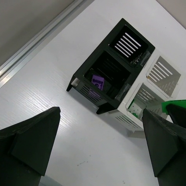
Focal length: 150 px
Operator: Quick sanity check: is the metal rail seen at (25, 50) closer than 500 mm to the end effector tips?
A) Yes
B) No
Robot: A
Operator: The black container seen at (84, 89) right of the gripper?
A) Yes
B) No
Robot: B
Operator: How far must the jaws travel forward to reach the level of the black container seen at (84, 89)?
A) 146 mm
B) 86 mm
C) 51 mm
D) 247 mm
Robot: A
